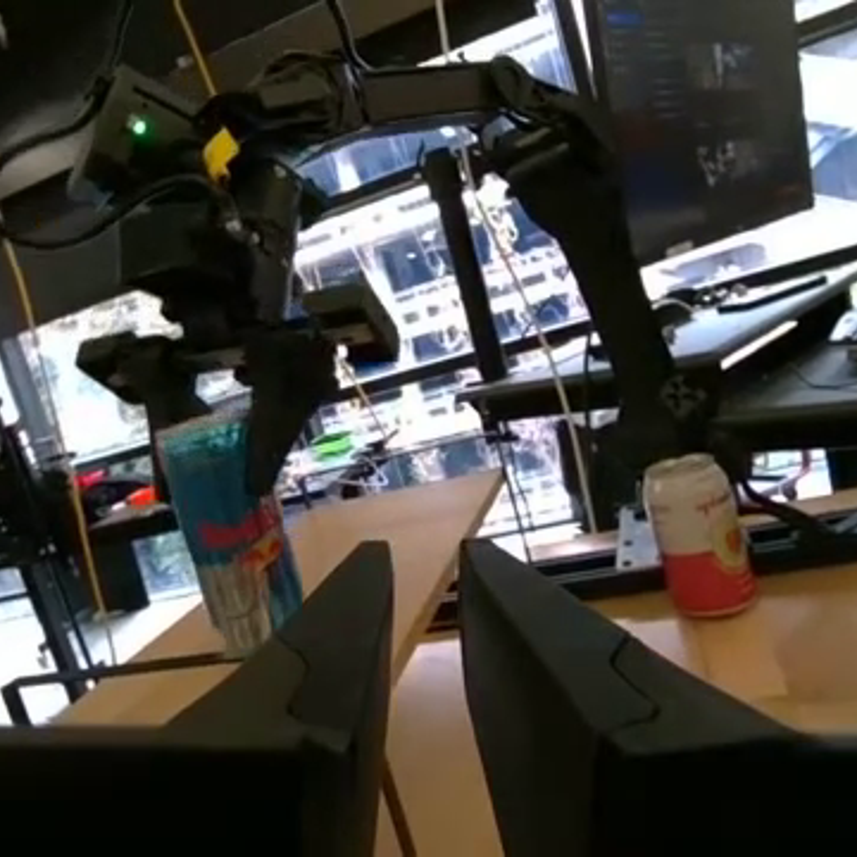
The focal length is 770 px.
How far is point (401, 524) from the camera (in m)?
0.61
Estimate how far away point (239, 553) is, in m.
0.38
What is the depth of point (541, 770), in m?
0.07
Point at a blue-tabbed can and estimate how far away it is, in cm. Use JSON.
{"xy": [232, 522], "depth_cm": 38.2}
